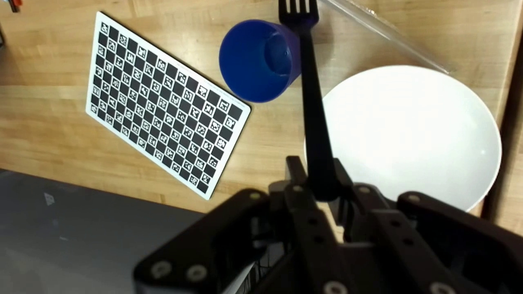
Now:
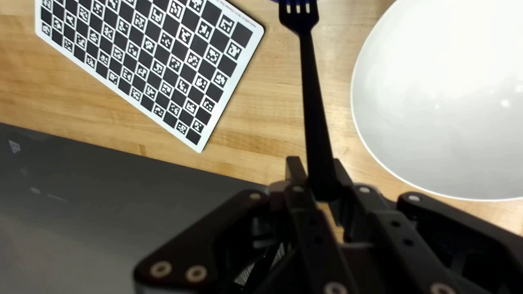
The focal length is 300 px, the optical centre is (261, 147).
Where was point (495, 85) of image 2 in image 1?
[409, 145]
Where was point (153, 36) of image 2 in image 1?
[172, 113]
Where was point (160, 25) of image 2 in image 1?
[177, 106]
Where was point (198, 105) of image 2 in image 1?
[206, 162]
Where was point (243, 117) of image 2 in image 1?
[240, 171]
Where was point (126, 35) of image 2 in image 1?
[153, 112]
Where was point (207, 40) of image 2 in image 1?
[211, 115]
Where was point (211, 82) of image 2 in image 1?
[214, 145]
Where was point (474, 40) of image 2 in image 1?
[388, 116]
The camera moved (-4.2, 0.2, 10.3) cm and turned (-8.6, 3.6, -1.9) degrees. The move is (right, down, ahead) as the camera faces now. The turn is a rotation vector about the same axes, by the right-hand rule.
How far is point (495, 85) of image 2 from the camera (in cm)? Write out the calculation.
Match in image 1: (409, 145)
Lens distortion: small
With the camera's turn undone = (409, 145) rotated by (8.6, -3.6, 1.9) degrees = (388, 105)
Shift in x = 388 − 495 = -107 px
Pixels from centre = 388 − 261 = 127 px
Depth = (focal length × move right − pixels from centre × move ahead) ÷ shift = (300 × (-4.2) − 127 × 10.3) ÷ (-107) = (-1260 − 1308.1) ÷ (-107) = -2568.1 ÷ (-107) = 24.0 cm
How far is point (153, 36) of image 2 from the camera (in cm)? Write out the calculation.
Match in image 1: (172, 113)
Lens distortion: small
With the camera's turn undone = (172, 113) rotated by (8.6, -3.6, 1.9) degrees = (150, 62)
Shift in y = 62 − 36 = 26 px
Pixels from centre = 62 − 147 = -85 px
Depth = (focal length × move down − pixels from centre × move ahead) ÷ shift = (300 × 0.2 − (-85) × 10.3) ÷ 26 = (60 − (-875.5)) ÷ 26 = 935.5 ÷ 26 = 36.0 cm
